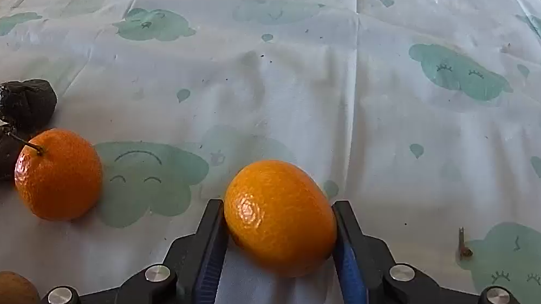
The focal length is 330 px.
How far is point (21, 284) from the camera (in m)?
0.086
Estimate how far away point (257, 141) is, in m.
0.151
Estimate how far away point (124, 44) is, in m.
0.198
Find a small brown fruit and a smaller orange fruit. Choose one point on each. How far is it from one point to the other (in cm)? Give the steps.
Small brown fruit: at (21, 293), depth ≈ 8.4 cm
Smaller orange fruit: at (280, 218), depth ≈ 9.5 cm
Offset across the image ≈ 10.1 cm
Depth offset = 9.5 - 8.4 = 1.1 cm
Straight-line distance = √(offset across the image² + depth offset²) = √(10.1² + 1.1²) = 10.2 cm
